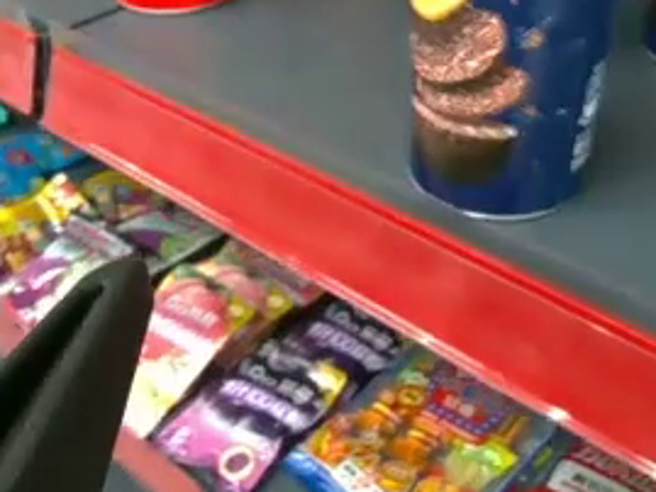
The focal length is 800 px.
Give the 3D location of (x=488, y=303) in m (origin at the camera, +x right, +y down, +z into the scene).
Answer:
(0.055, 0.020, 0.267)

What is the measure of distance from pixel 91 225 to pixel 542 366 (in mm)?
776

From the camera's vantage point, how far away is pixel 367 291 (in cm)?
30.0

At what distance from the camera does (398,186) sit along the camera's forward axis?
29.6cm

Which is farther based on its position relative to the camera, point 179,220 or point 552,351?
point 179,220

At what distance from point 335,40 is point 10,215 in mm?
701

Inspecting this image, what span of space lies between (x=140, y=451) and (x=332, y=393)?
7.36 inches

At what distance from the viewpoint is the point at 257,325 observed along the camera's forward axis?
0.806 metres

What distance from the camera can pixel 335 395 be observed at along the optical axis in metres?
0.736

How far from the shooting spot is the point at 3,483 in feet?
0.280

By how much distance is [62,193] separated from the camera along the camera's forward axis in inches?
39.92

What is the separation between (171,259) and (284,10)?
0.527 metres

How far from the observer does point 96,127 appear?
0.403 metres

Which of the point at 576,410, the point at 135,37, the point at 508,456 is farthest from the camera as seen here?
the point at 508,456

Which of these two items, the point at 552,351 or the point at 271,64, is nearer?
the point at 552,351

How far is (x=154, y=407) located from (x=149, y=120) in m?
0.449

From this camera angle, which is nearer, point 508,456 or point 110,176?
point 508,456

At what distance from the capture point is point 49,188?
1.020m

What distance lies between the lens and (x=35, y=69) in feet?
1.421

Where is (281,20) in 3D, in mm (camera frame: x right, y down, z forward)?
(-22, -115, 426)

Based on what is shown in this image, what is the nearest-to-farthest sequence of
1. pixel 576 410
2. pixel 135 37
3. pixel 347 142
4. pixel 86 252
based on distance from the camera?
pixel 576 410, pixel 347 142, pixel 135 37, pixel 86 252

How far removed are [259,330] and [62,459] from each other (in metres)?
0.715

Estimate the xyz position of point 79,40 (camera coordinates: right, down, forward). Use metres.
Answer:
(-0.121, -0.101, 0.418)
